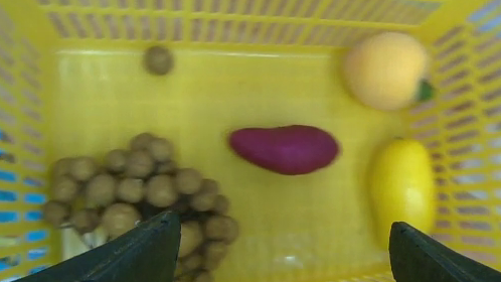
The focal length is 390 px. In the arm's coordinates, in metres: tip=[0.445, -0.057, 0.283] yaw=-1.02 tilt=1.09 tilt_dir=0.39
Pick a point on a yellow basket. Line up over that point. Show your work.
Yellow basket: pixel (257, 10)
Where the gripper would land: (216, 239)
Error right in the picture ≈ 0.020 m
Error up in the picture ≈ 0.203 m
Picture right, in the arm's axes = (cos(yaw), sin(yaw)) = (cos(-1.02), sin(-1.02)) = (0.523, -0.852)
Picture up, in the arm's axes = (-sin(yaw), cos(yaw)) = (0.852, 0.523)
Move = error right · picture right + error up · picture up = 0.020 · (0.523, -0.852) + 0.203 · (0.852, 0.523) = (0.183, 0.089) m
New position = tip + move = (0.445, -0.057) + (0.183, 0.089) = (0.628, 0.032) m
Length of the move = √(0.183² + 0.089²) = 0.203 m
Lined up to begin with (within 0.02 m)? 0.203 ≥ 0.02, so no
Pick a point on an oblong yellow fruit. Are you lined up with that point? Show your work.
Oblong yellow fruit: pixel (400, 176)
Where the gripper would land: (216, 239)
Error right in the picture ≈ 0.181 m
Error up in the picture ≈ 0.069 m
Picture right, in the arm's axes = (cos(yaw), sin(yaw)) = (cos(-1.02), sin(-1.02)) = (0.523, -0.852)
Picture up, in the arm's axes = (-sin(yaw), cos(yaw)) = (0.852, 0.523)
Move = error right · picture right + error up · picture up = 0.181 · (0.523, -0.852) + 0.069 · (0.852, 0.523) = (0.153, -0.118) m
New position = tip + move = (0.445, -0.057) + (0.153, -0.118) = (0.598, -0.175) m
Length of the move = √(0.153² + (-0.118)²) = 0.193 m
Lined up (within 0.02 m)? 0.193 ≥ 0.02, so no
